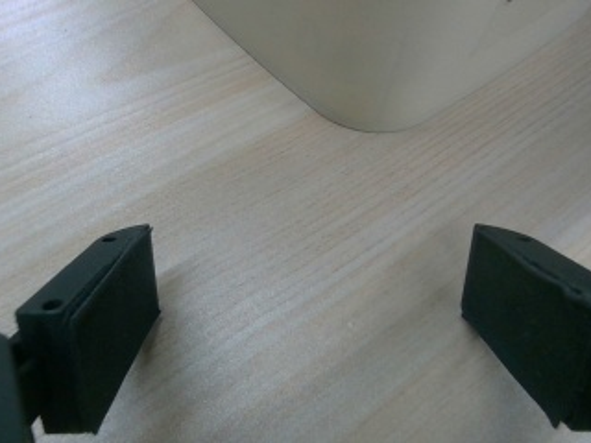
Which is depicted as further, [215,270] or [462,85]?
[462,85]

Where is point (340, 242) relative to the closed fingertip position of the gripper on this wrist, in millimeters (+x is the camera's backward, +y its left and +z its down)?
(-1, -7, -2)

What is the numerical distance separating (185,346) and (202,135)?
0.067m

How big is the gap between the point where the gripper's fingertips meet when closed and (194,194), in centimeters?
3.9

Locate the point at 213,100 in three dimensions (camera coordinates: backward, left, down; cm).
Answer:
(-13.8, 2.9, -4.2)

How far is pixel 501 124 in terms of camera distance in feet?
0.454

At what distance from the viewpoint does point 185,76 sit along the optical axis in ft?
0.469

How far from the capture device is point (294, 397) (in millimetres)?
94

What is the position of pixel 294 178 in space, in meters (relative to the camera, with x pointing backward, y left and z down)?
(-0.124, 0.000, -0.013)

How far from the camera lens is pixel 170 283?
0.348 ft

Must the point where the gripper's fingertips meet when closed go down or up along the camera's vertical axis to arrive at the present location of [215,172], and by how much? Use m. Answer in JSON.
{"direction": "up", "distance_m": 0.023}

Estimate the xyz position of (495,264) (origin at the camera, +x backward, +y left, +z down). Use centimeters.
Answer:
(-8.1, -4.0, 0.9)

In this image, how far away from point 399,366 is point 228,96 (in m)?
0.101

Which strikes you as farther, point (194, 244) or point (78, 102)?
point (78, 102)

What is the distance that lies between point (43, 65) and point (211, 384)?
130mm

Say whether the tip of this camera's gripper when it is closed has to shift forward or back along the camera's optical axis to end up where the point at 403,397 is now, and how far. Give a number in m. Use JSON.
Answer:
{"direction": "back", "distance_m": 0.018}

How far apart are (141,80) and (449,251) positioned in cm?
11.8

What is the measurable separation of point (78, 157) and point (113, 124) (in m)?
0.016

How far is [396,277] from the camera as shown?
0.110m

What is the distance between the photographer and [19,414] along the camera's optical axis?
0.046 meters

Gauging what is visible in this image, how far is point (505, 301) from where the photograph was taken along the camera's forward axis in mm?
79

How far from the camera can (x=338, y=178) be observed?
0.410 feet

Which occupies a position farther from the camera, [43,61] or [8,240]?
[43,61]

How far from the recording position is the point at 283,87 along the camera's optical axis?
0.467 ft

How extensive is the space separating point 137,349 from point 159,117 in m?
0.082
